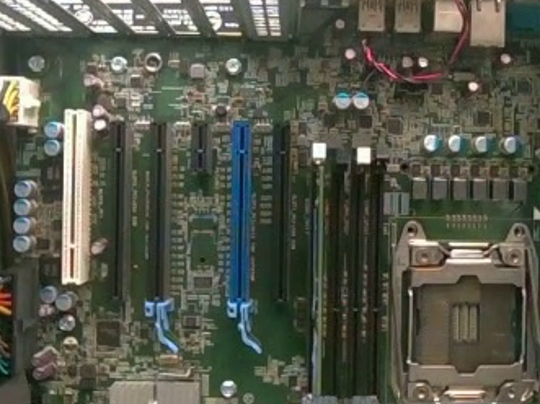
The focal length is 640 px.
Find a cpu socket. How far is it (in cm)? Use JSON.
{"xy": [465, 349], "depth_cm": 33.4}
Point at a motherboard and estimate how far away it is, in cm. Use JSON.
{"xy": [266, 227], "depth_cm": 33.3}
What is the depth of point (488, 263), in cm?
33.0
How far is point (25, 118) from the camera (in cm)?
31.5
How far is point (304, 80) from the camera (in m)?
0.335
